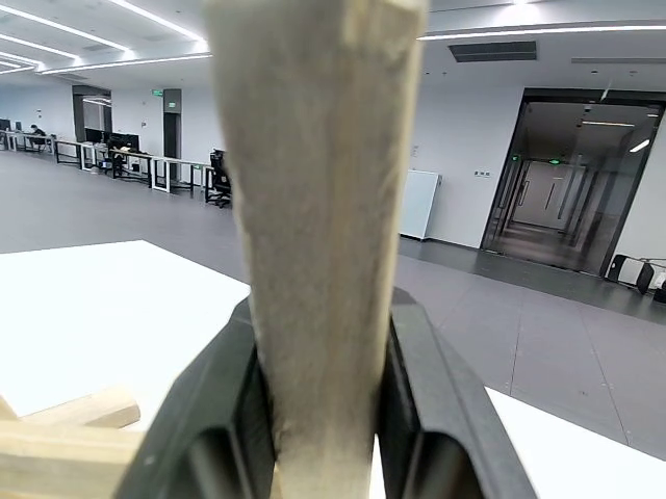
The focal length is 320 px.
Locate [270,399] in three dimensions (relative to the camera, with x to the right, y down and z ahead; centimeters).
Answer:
(-1.2, 2.7, 6.3)

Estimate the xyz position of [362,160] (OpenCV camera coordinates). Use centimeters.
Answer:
(0.5, -1.7, 5.0)

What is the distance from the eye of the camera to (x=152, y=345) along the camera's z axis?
38.7 cm

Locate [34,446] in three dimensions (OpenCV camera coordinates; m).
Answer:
(-0.112, 0.068, 0.117)

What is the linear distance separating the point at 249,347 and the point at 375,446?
0.117 ft

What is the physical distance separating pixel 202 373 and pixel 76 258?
69.8cm

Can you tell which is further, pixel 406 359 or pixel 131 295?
pixel 131 295

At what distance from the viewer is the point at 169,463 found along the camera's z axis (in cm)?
4.9

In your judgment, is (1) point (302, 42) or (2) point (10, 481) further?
(2) point (10, 481)

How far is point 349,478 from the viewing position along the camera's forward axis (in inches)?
2.80

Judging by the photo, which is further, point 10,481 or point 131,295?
point 131,295

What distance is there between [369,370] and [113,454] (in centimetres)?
12.3

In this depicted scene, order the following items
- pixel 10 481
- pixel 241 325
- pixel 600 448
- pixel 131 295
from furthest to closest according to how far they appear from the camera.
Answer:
pixel 131 295
pixel 600 448
pixel 10 481
pixel 241 325

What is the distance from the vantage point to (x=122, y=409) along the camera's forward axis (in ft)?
0.857

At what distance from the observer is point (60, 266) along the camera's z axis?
54.2 cm

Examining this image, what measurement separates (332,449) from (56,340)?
0.442 meters

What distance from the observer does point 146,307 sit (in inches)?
18.45

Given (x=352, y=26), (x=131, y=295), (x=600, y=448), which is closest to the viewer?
(x=352, y=26)

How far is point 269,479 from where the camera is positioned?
0.216 feet

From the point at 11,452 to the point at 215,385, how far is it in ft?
0.399

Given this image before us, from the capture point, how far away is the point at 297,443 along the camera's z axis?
6.6 cm

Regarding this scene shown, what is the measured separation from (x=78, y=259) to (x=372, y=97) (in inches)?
28.23

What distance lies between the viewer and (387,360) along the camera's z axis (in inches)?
2.49
